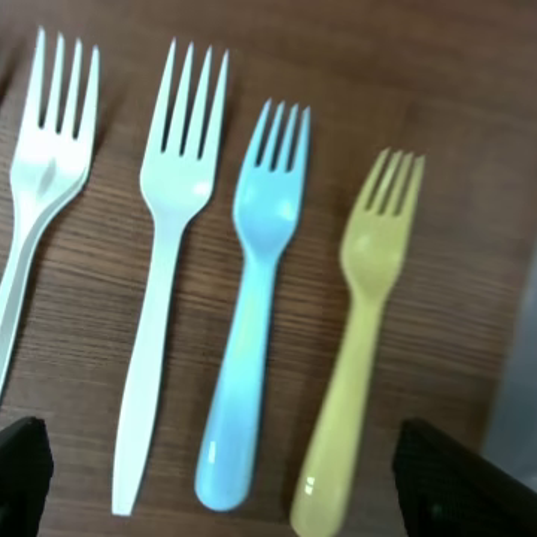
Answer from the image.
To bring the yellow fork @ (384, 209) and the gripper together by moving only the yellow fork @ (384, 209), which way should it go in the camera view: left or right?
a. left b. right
a
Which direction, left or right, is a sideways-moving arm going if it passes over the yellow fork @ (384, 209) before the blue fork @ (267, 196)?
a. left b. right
a
